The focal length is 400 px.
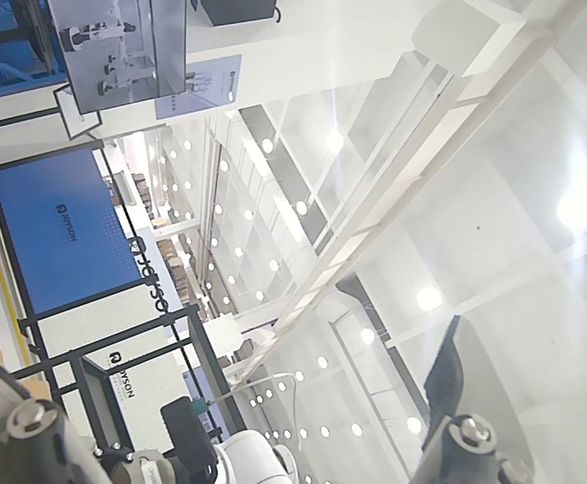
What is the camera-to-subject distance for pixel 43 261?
314.8cm

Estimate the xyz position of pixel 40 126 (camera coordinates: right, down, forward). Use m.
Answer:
(-2.153, -0.996, 3.308)

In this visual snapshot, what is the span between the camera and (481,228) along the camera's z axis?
5.095 meters

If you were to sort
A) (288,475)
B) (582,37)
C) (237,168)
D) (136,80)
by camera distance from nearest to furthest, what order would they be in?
(288,475) < (136,80) < (582,37) < (237,168)

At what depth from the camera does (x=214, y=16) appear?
348.1 cm

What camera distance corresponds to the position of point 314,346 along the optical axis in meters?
6.628

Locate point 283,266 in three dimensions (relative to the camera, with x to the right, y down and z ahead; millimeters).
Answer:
(-168, 401, 6393)

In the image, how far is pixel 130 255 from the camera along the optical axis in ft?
11.035

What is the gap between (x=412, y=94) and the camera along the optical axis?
4991 mm

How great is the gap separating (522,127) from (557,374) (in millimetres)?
2857

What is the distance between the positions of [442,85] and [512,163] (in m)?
1.245

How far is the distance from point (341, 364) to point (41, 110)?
5.192m

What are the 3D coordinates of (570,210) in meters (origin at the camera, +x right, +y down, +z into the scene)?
(3.011, -0.336, 4.522)

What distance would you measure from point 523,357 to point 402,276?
6.035ft

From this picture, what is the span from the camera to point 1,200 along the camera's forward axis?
3.291 metres

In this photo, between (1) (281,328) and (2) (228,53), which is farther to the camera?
(1) (281,328)

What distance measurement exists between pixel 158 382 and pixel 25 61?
2.522 metres

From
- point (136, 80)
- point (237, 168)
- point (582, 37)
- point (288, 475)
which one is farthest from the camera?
point (237, 168)

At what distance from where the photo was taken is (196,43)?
11.121 ft

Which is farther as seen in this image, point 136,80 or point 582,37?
point 582,37

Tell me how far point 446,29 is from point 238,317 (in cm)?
438.4

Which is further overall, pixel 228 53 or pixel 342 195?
pixel 342 195

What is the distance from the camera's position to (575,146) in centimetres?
450.9
